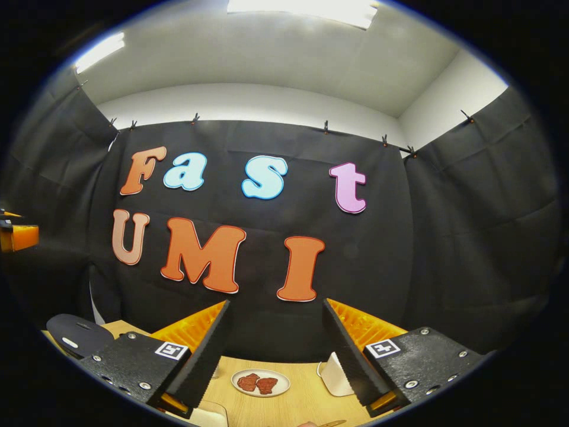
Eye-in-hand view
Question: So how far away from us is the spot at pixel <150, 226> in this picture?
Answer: Estimated at 30.6 in.

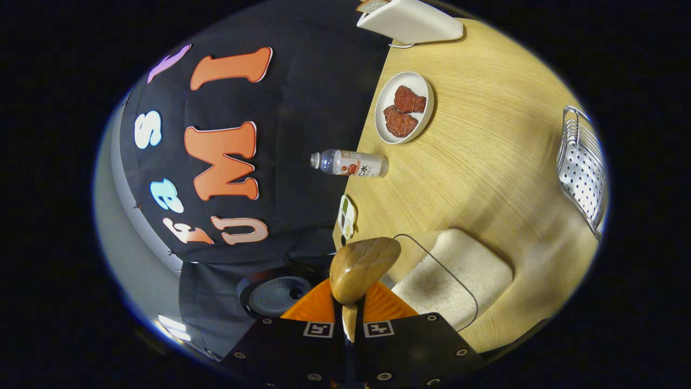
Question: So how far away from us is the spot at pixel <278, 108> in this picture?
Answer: Estimated at 19.9 in.

